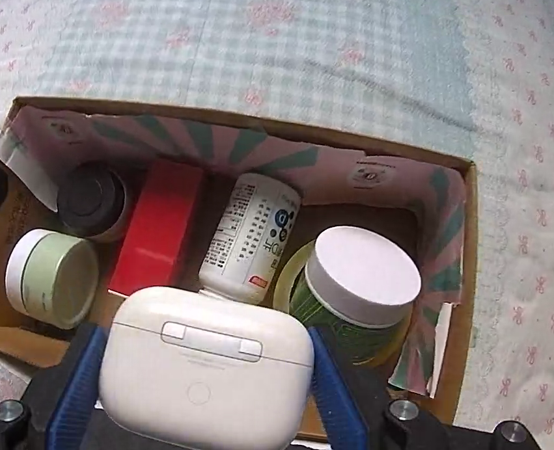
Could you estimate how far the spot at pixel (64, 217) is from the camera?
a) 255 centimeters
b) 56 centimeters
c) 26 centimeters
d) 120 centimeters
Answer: c) 26 centimeters
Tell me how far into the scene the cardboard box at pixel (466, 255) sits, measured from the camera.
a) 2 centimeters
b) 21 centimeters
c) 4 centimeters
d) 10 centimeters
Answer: b) 21 centimeters
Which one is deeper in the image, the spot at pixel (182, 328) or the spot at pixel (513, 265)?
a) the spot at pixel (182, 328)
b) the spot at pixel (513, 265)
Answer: b) the spot at pixel (513, 265)
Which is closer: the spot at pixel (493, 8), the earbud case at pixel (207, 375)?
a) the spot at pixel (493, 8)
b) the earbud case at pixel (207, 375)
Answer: b) the earbud case at pixel (207, 375)
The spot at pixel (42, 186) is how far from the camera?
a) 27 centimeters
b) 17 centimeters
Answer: a) 27 centimeters
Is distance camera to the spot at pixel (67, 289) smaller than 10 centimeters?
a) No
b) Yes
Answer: a) No
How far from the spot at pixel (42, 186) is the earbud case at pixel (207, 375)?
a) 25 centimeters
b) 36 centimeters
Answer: a) 25 centimeters
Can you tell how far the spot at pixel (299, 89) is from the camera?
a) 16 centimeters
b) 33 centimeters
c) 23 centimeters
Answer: b) 33 centimeters
